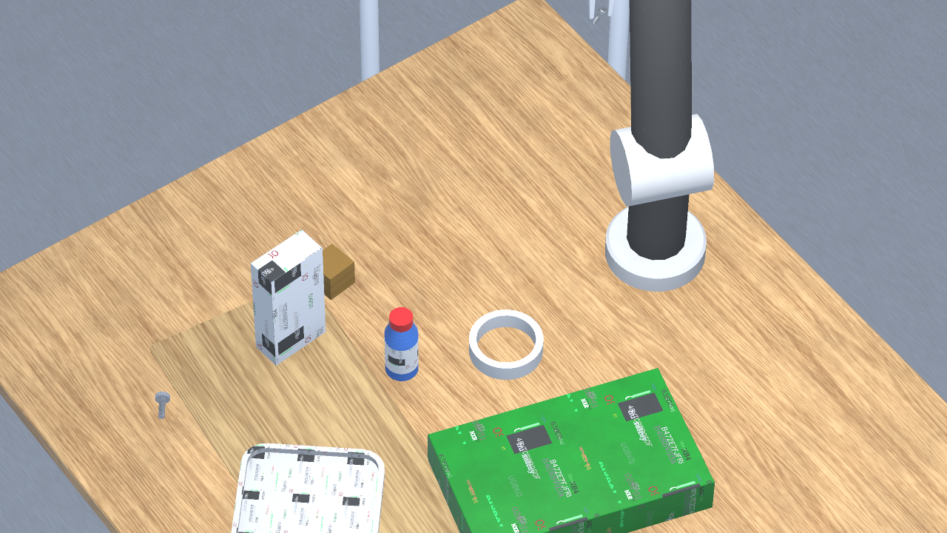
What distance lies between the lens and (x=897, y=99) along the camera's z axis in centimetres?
584.5

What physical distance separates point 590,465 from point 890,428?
1.308 ft

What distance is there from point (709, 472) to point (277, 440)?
0.55 meters

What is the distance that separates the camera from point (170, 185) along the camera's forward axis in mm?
4885

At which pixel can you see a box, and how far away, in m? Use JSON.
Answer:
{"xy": [288, 297], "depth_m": 4.612}

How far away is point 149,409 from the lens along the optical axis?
15.261ft

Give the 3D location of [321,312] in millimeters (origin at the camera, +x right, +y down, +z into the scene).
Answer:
(-194, 58, 4690)

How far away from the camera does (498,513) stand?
14.714 ft

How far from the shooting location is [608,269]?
15.748ft

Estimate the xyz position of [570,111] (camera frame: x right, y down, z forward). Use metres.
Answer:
(0.131, -0.209, 4.972)

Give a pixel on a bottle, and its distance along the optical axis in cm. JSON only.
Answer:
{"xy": [401, 346], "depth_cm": 462.6}

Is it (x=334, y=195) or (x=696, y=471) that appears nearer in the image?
(x=696, y=471)

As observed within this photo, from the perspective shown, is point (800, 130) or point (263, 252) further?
point (800, 130)

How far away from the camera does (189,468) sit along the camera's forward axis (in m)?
4.59

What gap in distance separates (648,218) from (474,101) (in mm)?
391

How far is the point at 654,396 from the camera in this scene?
4598 mm

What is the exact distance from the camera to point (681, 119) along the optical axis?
4588 mm

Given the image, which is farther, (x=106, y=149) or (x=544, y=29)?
(x=106, y=149)

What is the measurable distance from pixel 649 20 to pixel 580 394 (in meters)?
0.48
